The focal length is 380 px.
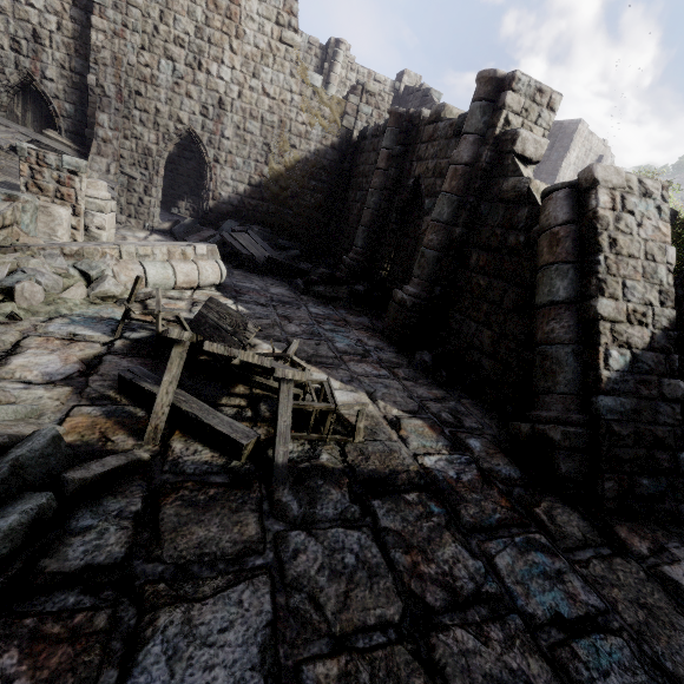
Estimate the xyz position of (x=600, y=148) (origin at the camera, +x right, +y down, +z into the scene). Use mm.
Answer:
(21352, -15946, 30643)

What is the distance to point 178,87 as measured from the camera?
46.5 ft

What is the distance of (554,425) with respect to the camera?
483cm

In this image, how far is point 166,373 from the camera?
12.5ft

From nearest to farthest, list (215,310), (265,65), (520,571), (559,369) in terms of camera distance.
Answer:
(520,571) < (559,369) < (215,310) < (265,65)

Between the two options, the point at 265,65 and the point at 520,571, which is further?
the point at 265,65

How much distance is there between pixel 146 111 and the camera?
46.5 ft

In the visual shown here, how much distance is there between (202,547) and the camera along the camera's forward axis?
2.83 m

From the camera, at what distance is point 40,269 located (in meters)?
6.28

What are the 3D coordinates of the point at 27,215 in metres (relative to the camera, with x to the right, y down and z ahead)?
(-6.06, -2.44, 7.54)

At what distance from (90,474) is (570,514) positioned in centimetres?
493

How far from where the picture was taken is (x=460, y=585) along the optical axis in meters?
3.06

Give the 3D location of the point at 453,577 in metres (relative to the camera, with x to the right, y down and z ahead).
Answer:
(0.94, 1.98, 3.11)

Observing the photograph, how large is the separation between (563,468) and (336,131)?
1589 cm

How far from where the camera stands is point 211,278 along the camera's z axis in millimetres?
9362

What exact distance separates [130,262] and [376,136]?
10.3 m

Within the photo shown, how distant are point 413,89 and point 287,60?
37.5 feet

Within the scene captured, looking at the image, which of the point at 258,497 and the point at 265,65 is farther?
the point at 265,65

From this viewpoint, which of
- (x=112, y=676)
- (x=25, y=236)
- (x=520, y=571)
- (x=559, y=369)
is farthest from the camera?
(x=25, y=236)

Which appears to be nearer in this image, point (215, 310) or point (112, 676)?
point (112, 676)

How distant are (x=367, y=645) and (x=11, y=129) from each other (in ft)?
57.3

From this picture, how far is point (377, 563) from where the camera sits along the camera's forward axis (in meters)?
3.08

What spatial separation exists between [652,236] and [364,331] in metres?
5.98
